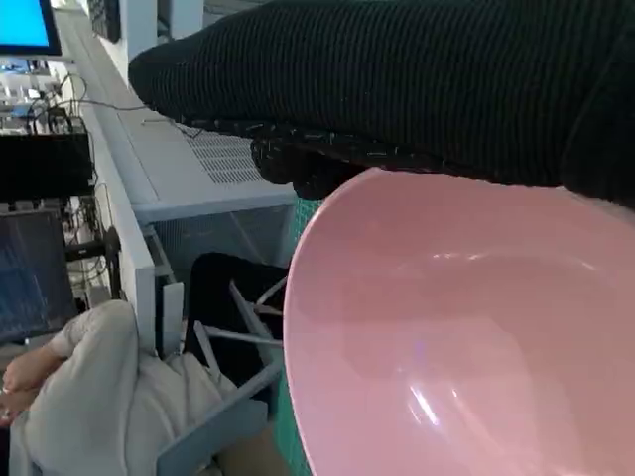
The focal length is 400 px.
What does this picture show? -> It shows a pink bowl and a black ribbed object up close, with a person sitting among desks and monitors in the background.
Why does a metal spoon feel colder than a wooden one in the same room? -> Metal conducts heat away from your hand faster than wood does.
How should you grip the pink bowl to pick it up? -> Pinch it gently by the rim.
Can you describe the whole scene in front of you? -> A shiny pink bowl is close to the camera, with a black ribbed, padded-looking object beside it at the top. Behind them is an office-like area, turned sideways in the view, with pale desks, monitors and cables. A person in a light top is sitting on a chair at one of the desks.
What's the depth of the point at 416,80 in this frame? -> Close to 5.2 centimetres.
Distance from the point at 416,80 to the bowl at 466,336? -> Roughly 12.8 centimetres.
